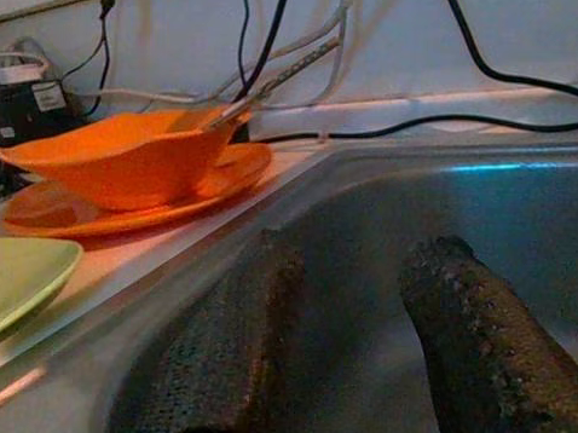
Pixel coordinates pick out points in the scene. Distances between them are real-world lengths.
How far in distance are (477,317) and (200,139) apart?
0.951 ft

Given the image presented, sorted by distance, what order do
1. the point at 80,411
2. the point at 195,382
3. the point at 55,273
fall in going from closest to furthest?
the point at 195,382, the point at 80,411, the point at 55,273

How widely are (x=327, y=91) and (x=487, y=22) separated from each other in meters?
0.161

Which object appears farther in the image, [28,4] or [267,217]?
[28,4]

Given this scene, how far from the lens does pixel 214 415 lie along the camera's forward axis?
58 millimetres

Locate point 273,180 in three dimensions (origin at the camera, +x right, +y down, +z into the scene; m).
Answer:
(-0.012, -0.030, 0.401)

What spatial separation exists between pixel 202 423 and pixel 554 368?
44mm

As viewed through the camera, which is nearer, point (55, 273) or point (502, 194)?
point (55, 273)

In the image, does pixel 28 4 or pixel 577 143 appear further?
pixel 28 4

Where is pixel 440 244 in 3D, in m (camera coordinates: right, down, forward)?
(0.031, 0.006, 0.096)

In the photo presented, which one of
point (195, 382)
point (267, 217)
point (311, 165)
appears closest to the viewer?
point (195, 382)

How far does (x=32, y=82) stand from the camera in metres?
0.617

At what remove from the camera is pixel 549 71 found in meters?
0.377

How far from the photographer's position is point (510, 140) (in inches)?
15.09

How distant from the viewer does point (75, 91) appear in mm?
667

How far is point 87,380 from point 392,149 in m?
0.310

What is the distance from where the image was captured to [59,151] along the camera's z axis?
0.410 meters

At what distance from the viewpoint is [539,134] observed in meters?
0.385

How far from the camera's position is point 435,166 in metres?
0.371

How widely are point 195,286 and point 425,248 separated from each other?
0.578 ft

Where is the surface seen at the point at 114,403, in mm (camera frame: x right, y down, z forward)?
(-63, 68, 181)

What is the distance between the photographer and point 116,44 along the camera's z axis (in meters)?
0.601

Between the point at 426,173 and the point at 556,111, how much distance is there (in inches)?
4.91
